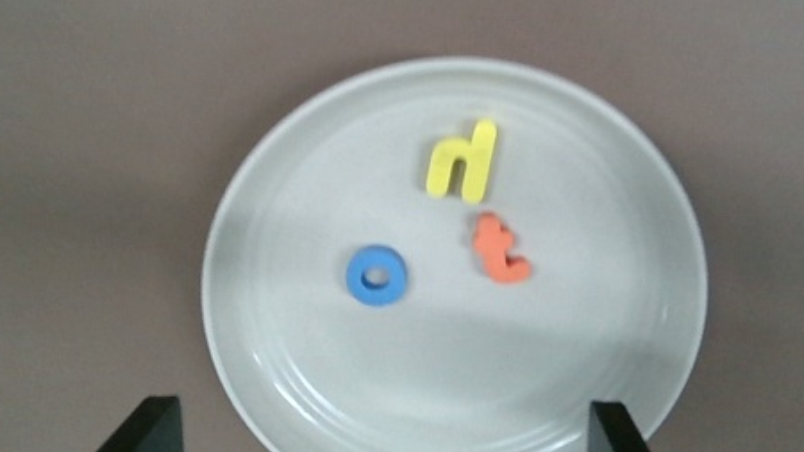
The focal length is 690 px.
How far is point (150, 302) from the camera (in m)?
0.302
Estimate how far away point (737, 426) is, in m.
0.313
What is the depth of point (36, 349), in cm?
30.8
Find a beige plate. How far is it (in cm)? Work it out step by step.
Pixel: (451, 404)
Opposite edges: (259, 439), (648, 138)
Size in the image = √((648 - 259)² + (439 - 138)²) = 492 px
Real size ≈ 20.0 cm
Depth = focal length · real size / size in the image = 690 · 20.0 / 492 = 28.0 cm
